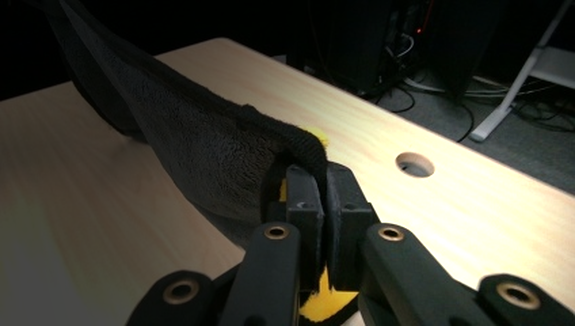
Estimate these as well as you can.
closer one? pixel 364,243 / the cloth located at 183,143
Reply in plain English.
Pixel 364,243 is closer to the camera.
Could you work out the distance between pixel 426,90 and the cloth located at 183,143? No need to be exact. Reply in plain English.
I get 218 centimeters.
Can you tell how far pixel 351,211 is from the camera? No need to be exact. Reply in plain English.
The depth is 8 centimeters.
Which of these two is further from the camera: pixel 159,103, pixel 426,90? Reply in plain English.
That's pixel 426,90.
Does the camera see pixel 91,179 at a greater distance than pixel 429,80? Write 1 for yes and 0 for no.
0
